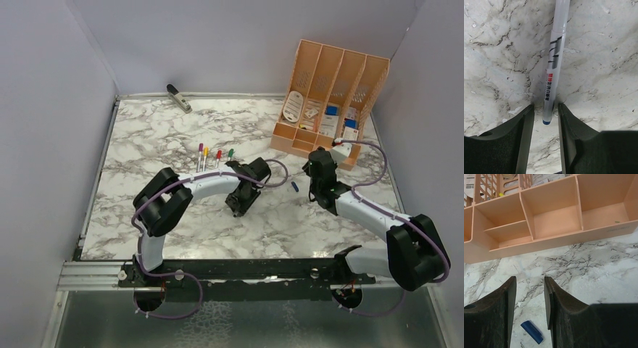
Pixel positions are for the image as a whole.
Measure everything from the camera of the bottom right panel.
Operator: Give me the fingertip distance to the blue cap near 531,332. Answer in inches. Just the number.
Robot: 4.8
